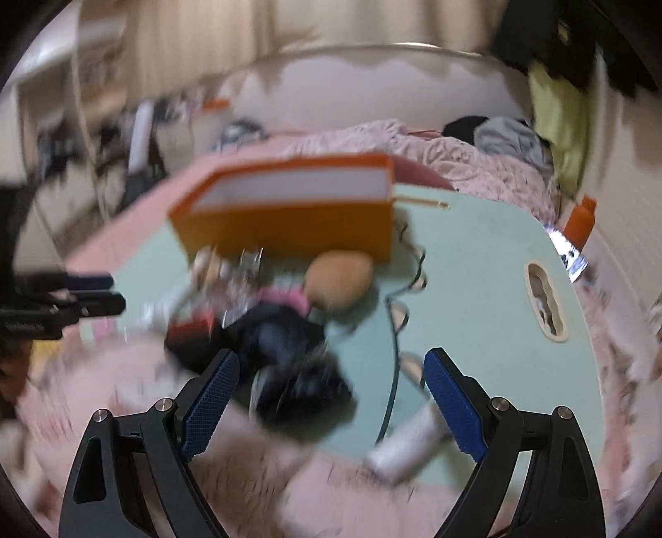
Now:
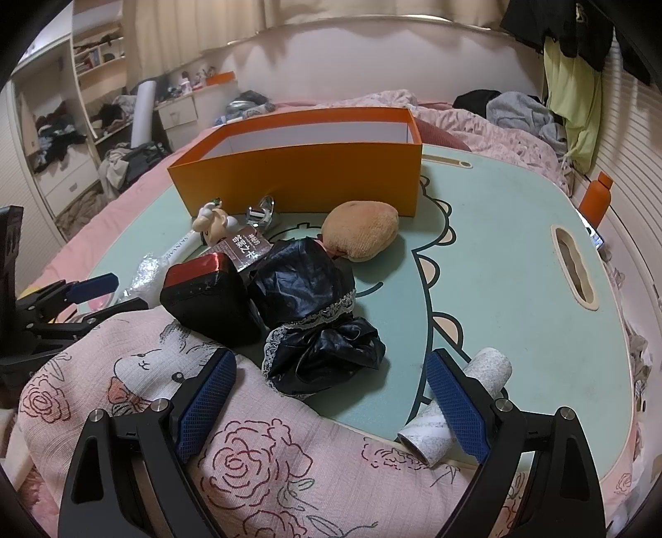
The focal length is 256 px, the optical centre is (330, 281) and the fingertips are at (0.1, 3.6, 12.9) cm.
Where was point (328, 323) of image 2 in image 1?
[302, 370]
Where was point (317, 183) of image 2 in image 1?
[301, 235]
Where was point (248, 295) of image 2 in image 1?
[236, 348]
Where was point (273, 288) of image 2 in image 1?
[257, 342]
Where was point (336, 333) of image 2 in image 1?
[309, 379]
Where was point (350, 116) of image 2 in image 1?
[335, 164]
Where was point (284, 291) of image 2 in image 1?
[266, 345]
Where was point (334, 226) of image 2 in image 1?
[314, 278]
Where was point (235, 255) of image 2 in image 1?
[227, 305]
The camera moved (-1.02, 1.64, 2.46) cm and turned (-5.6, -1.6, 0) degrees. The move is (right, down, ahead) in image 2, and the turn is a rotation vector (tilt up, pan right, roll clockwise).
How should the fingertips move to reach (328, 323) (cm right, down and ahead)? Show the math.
Match in image 1: (302, 370)
Lens distortion: too large to triangulate
Depth by eye ≈ 11.8 cm
Right of the camera = (x - centre x) · depth / focal length = (328 - 330) · 11.8 / 256 = -0.1 cm
Down from the camera = (y - centre y) · depth / focal length = (323 - 281) · 11.8 / 256 = 1.9 cm
From the fingertips = (right, down, depth) - fingertips = (-0.1, 1.9, 11.8) - (0.1, 3.6, 12.9) = (-0.2, -1.7, -1.1) cm
Between the fingers? no
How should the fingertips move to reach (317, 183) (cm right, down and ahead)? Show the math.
Match in image 1: (301, 235)
Lens distortion: too large to triangulate
Depth by eye ≈ 19.6 cm
Right of the camera ≈ -1.0 cm
Down from the camera ≈ -7.9 cm
From the fingertips = (right, down, depth) - fingertips = (-1.0, -7.9, 19.6) - (0.1, 3.6, 12.9) = (-1.1, -11.5, 6.7) cm
Between the fingers? no
